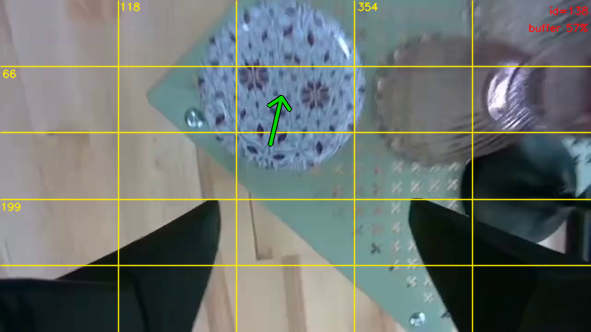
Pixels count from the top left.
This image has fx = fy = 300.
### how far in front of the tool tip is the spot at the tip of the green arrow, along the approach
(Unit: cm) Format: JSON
{"result_cm": 5.5}

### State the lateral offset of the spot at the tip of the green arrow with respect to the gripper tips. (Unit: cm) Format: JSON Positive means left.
{"left_cm": 1.7}

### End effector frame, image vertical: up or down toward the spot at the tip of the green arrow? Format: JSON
{"result": "up"}

